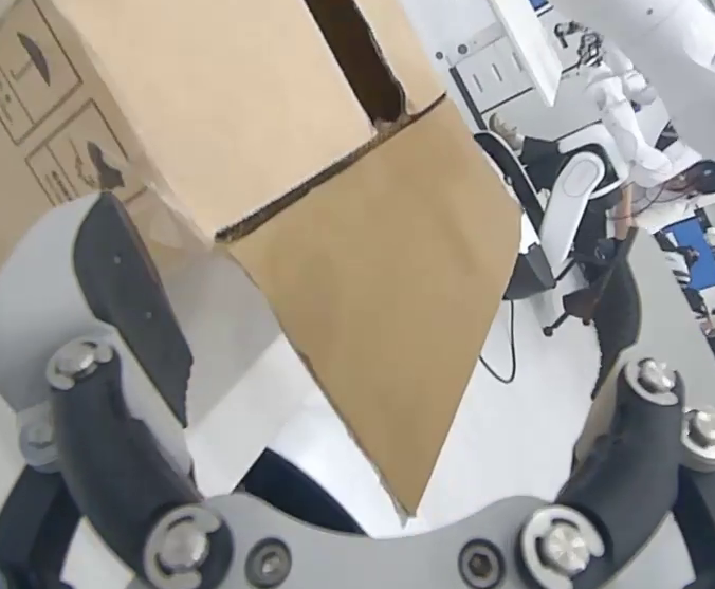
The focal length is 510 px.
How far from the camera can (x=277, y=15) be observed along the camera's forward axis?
0.219 meters

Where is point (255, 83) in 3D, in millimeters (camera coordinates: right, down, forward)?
(-43, -87, 199)

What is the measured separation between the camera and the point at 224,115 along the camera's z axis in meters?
0.184

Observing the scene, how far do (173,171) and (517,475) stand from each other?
2136 millimetres

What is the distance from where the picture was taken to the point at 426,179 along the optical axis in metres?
0.311

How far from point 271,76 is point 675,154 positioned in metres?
1.751

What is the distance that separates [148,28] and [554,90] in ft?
5.659

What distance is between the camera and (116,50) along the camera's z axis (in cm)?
15.3

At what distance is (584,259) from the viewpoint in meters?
2.631

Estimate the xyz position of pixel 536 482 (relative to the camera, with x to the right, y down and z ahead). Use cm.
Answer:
(72.8, 76.2, 216.0)

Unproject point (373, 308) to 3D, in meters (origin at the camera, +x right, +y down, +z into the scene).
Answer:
(0.008, 0.006, 0.231)

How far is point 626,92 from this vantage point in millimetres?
1599

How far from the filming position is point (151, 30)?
0.164 m

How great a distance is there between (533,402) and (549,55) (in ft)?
5.013

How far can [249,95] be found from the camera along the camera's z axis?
19.5 centimetres

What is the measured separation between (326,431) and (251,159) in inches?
25.16

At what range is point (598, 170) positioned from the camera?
181.1 centimetres

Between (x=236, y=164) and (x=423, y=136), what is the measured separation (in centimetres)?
17.8
